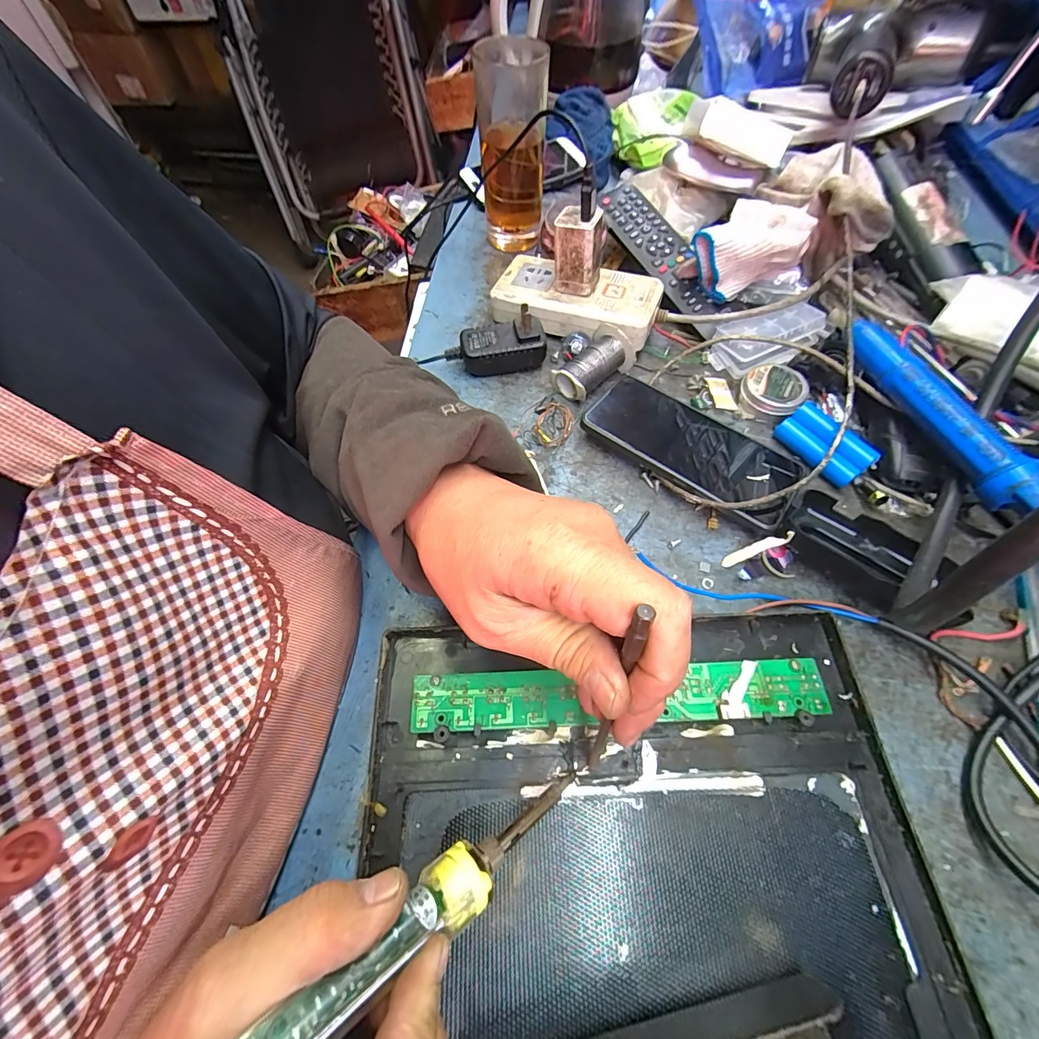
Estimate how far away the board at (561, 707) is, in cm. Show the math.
Edge pixels: (410, 707), (825, 684)
Actual span across the line of sight ≈ 24.1 cm
Span in pixels = sqrt((825 - 410)^2 + (707 - 684)^2) = 416 px
Focal length ≈ 440 px
Depth = focal length * actual span / span in pixels = 440 * 24.1 / 416 = 25.5 cm
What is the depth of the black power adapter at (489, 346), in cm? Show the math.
Edge pixels: (447, 357), (538, 320)
Actual span across the line of sight ≈ 8.6 cm
Span in pixels = sqrt((538 - 447)^2 + (357 - 320)^2) = 98 px
Depth = focal length * actual span / span in pixels = 440 * 8.6 / 98 = 38.6 cm
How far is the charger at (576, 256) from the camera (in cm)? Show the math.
Edge pixels: (575, 205), (573, 295)
Actual span across the line of sight ≈ 7.6 cm
Span in pixels = sqrt((575 - 573)^2 + (295 - 205)^2) = 90 px
Depth = focal length * actual span / span in pixels = 440 * 7.6 / 90 = 37.2 cm
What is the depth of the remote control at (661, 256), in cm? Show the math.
Edge pixels: (608, 190), (714, 313)
Actual span across the line of sight ≈ 15.4 cm
Span in pixels = sqrt((714 - 608)^2 + (313 - 190)^2) = 162 px
Depth = focal length * actual span / span in pixels = 440 * 15.4 / 162 = 41.8 cm
